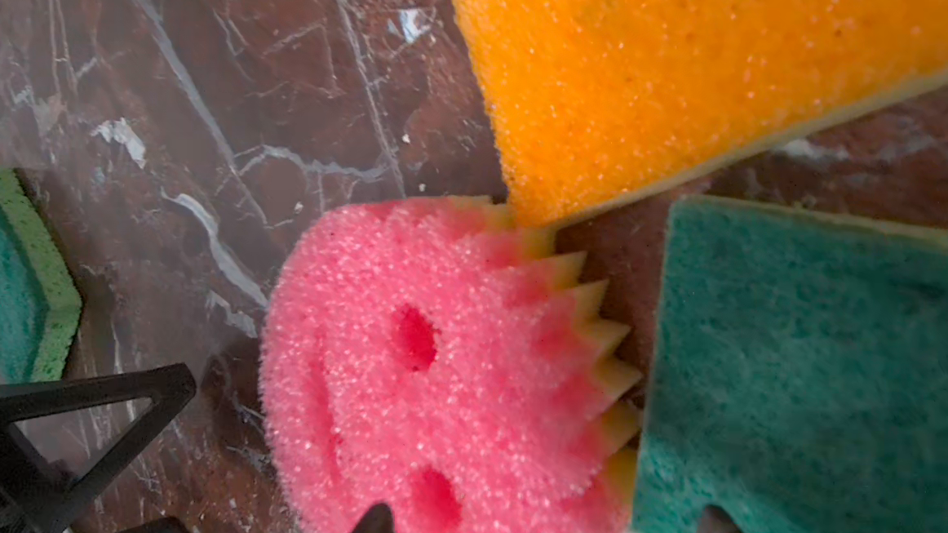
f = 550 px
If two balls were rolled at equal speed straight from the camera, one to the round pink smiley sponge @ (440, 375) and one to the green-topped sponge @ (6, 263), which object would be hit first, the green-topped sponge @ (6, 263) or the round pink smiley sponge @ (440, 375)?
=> the round pink smiley sponge
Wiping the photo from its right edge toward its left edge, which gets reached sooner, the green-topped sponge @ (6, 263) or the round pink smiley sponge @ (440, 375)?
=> the round pink smiley sponge
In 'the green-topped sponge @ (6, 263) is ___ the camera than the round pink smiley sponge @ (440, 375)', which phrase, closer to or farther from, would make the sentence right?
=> farther from
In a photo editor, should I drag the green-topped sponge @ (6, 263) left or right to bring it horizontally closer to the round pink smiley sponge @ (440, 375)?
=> right
